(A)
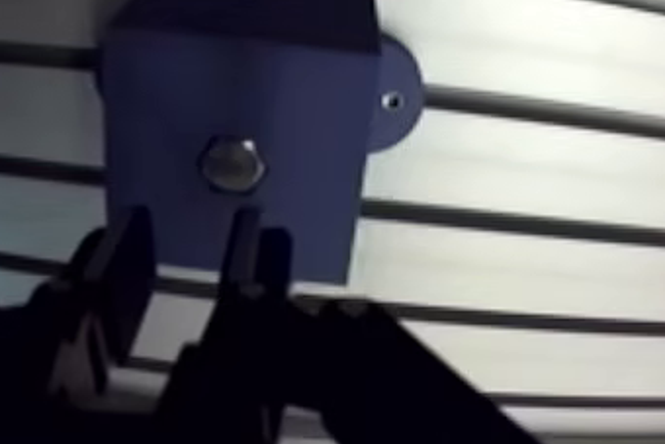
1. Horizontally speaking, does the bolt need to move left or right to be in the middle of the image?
Right
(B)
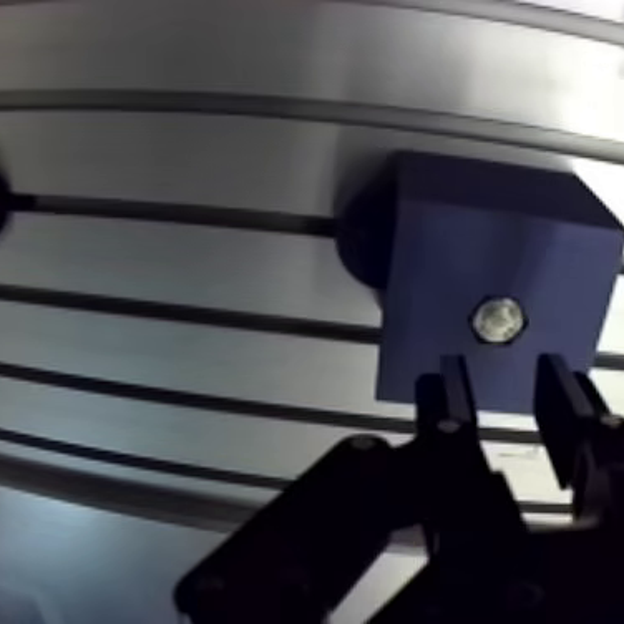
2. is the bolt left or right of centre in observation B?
Right
